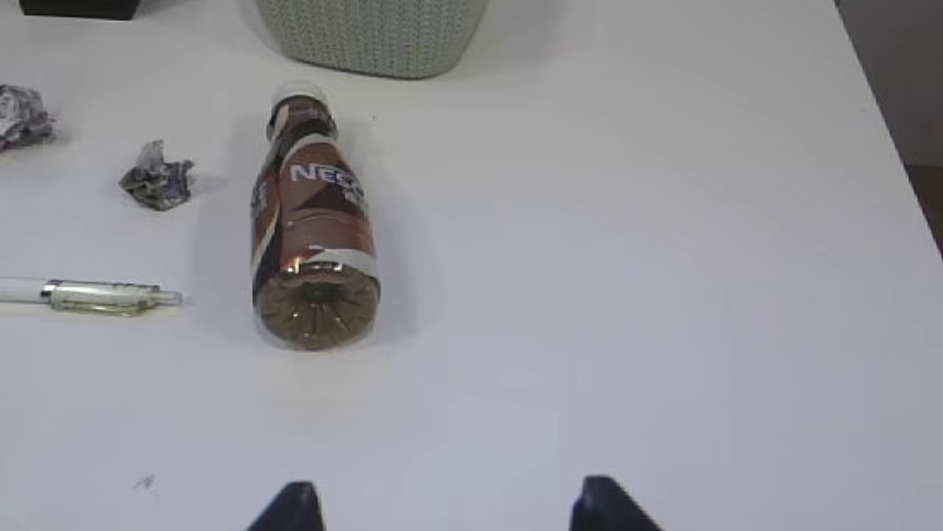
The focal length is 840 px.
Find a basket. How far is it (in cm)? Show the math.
Location: (382, 11)
Endpoints: (261, 12), (481, 12)
Span in the image = 481 - 261 = 220 px
Physical span ≈ 13.6 cm
Depth = focal length · physical span / span in the image = 840 · 13.6 / 220 = 51.9 cm
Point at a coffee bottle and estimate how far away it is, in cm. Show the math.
Location: (316, 280)
Endpoints: (253, 216), (366, 214)
Span in the image = √((366 - 253)² + (216 - 214)²) = 113 px
Physical span ≈ 5.2 cm
Depth = focal length · physical span / span in the image = 840 · 5.2 / 113 = 38.7 cm
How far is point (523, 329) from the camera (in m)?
0.42
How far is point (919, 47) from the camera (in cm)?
144.5
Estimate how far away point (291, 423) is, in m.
0.38
